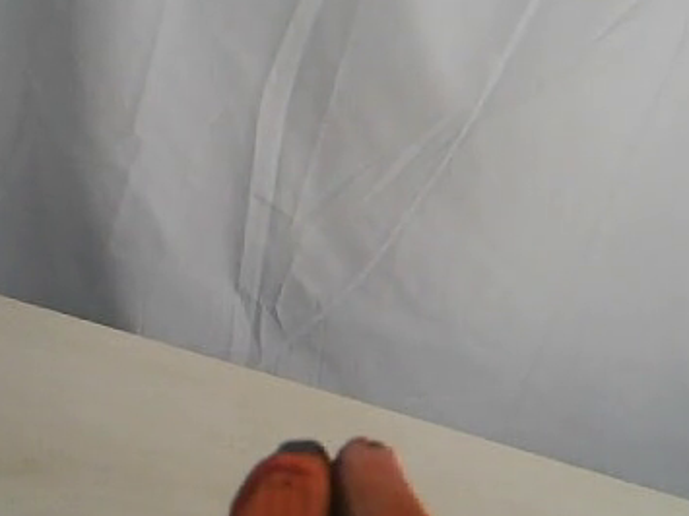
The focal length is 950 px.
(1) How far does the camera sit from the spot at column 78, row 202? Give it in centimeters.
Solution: around 68.4 centimeters
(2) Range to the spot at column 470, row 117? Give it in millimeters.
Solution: around 689 millimeters
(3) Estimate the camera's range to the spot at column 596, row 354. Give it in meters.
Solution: around 0.763 meters
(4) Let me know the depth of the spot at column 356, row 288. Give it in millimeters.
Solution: around 728 millimeters
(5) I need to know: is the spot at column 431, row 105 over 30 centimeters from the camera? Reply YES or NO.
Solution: YES
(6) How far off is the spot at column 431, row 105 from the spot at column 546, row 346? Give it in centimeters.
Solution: around 21.7 centimeters
